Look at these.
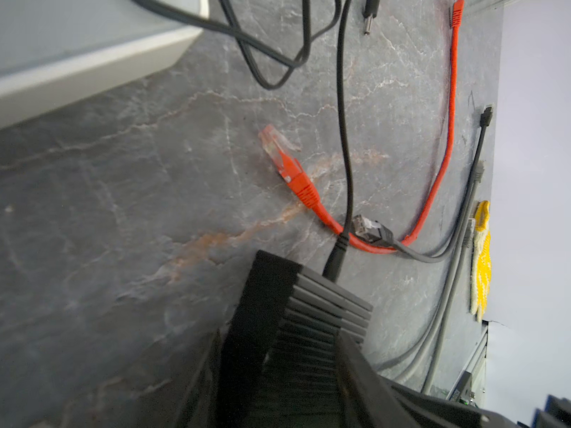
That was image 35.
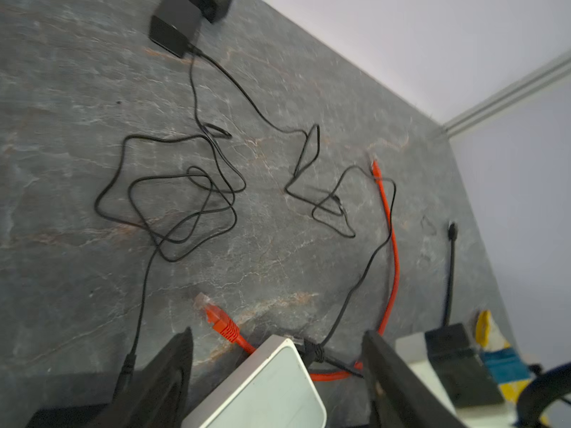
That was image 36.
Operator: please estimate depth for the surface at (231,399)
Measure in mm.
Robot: 159mm
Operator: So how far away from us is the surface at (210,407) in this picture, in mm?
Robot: 157mm
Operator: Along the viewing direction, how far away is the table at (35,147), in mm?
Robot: 154mm
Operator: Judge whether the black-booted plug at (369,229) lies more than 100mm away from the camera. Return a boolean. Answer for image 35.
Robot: true
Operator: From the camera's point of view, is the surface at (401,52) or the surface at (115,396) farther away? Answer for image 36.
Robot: the surface at (401,52)
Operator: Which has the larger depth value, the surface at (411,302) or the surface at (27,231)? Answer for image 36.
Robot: the surface at (411,302)
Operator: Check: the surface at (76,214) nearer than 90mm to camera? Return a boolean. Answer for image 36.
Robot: false
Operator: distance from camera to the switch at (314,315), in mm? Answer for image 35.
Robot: 95mm
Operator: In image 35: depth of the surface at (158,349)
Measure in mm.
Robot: 83mm
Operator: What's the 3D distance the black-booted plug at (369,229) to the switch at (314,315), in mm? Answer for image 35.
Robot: 82mm
